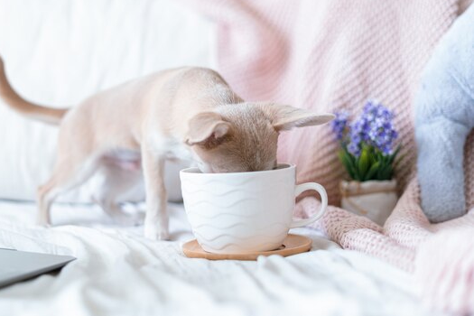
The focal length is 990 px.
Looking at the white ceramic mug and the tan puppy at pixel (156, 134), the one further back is the tan puppy.
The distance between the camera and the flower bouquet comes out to 124.0 centimeters.
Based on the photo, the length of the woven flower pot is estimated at 7.0 centimeters.
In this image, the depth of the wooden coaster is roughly 101.4 centimeters.
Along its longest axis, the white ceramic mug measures 14.3 centimeters.
